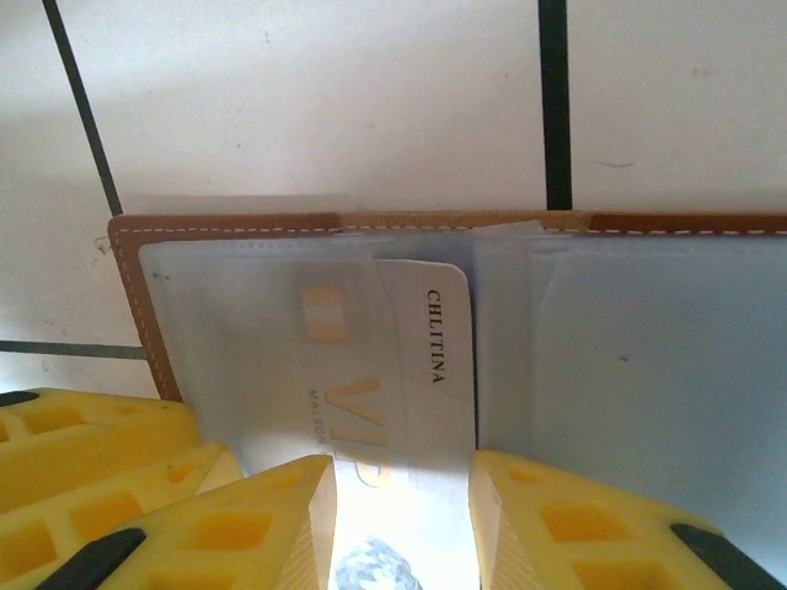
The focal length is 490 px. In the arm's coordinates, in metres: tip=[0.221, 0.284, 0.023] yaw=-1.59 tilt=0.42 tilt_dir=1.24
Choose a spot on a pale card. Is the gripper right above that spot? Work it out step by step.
Pale card: pixel (424, 369)
Spot straight below the gripper: (410, 468)
Error right in the image: about 0.004 m
Error up in the image: about 0.023 m
Image right, in the arm's axes = (cos(yaw), sin(yaw)) = (cos(-1.59), sin(-1.59)) = (-0.019, -1.000)
Image up, in the arm's axes = (-sin(yaw), cos(yaw)) = (1.000, -0.019)
Move = error right * image right + error up * image up = 0.004 * (-0.019, -1.000) + 0.023 * (1.000, -0.019) = (0.023, -0.004) m
New position = tip + move = (0.221, 0.284) + (0.023, -0.004) = (0.244, 0.280) m
Length of the move = sqrt(0.023^2 + (-0.004)^2) = 0.023 m
Lined up (within 0.02 m)? 0.023 >= 0.02, so no
